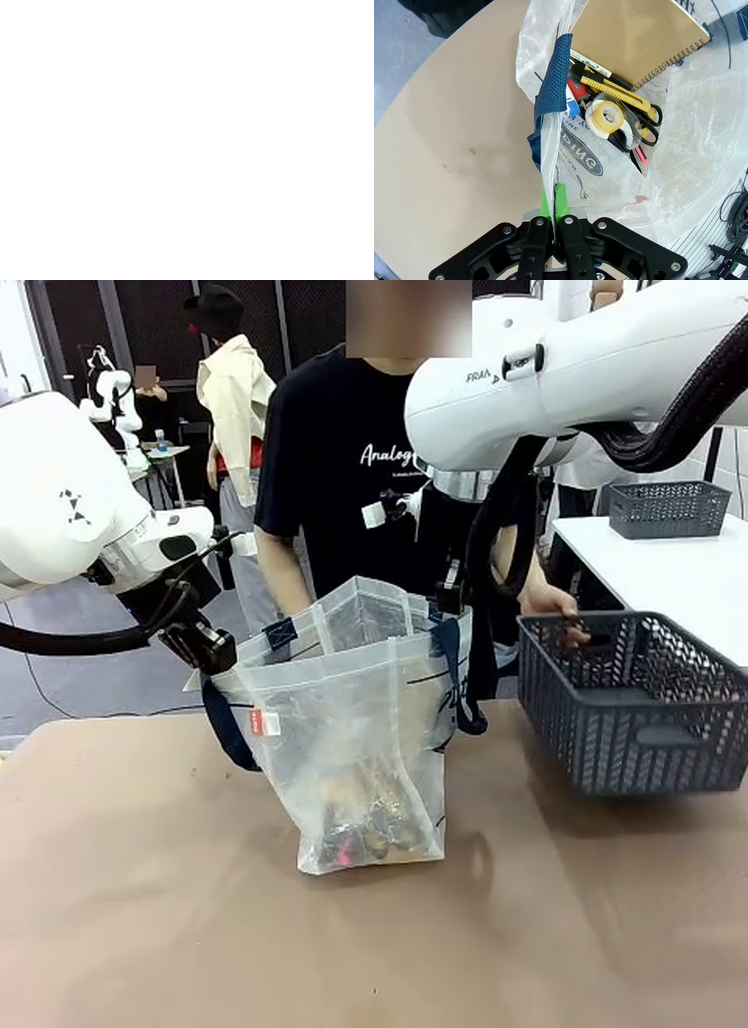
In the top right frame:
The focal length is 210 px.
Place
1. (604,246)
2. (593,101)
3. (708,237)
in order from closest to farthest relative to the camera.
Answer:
(604,246)
(593,101)
(708,237)

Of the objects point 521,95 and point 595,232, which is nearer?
point 595,232

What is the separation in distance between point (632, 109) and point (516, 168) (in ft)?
0.716

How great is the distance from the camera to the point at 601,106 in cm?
19.1

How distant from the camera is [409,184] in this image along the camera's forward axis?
0.314 meters

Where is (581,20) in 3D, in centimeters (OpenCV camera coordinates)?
(1.3, -11.4, 16.1)

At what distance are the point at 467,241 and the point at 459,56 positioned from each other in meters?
0.340

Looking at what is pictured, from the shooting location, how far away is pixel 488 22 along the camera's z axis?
32.7 centimetres

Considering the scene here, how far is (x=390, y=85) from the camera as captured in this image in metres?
0.953

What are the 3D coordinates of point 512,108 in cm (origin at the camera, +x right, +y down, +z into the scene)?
(-9.1, -7.0, 34.4)

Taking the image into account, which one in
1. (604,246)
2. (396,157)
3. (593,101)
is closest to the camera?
(604,246)

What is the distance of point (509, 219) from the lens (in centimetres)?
35.1

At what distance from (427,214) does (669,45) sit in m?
0.442

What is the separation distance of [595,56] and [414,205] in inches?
15.45

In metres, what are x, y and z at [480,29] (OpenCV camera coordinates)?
(-0.158, -0.224, 0.326)

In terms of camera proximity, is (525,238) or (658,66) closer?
(525,238)

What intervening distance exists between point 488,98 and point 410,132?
0.534 ft

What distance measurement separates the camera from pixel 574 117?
18.8cm

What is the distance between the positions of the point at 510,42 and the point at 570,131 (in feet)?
0.853

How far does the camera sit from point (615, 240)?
95 mm

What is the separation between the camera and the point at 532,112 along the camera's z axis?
351 mm

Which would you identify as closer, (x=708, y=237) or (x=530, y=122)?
(x=530, y=122)

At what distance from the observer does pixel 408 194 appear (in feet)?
1.030
